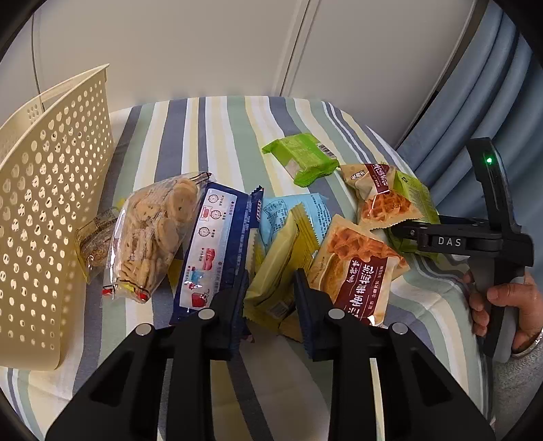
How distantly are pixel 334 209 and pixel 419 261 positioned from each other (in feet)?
0.44

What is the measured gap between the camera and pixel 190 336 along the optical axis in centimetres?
6.2

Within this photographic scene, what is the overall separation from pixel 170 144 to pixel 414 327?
0.31 metres

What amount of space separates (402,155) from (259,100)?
0.37m

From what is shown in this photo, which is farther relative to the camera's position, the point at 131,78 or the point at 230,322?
the point at 131,78

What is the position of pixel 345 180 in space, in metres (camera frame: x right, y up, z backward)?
(0.092, 0.050, -0.247)

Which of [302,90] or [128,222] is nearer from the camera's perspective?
[128,222]

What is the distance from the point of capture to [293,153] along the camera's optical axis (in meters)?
0.22

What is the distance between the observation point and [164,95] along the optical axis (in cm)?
25.8

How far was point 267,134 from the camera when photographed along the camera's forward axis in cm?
27.0

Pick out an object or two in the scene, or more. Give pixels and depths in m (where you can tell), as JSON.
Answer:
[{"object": "waffle packet", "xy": [357, 268], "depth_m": 0.130}, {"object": "striped cloth", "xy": [210, 135], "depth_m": 0.243}, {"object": "cookie bag", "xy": [152, 238], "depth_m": 0.111}, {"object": "yellow snack packet", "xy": [279, 268], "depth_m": 0.112}, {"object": "dark blue packet", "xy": [217, 251], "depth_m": 0.131}, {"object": "cream perforated basket", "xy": [50, 217]}]

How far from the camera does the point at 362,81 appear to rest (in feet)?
1.10

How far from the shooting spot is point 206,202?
5.80 inches

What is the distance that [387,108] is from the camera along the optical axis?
1.350 feet

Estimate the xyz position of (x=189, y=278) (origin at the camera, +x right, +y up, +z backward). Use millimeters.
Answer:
(-49, -35, -117)

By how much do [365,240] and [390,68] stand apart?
424 millimetres

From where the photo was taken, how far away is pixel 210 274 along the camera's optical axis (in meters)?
0.12

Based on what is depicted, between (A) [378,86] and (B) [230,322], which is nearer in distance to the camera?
(B) [230,322]
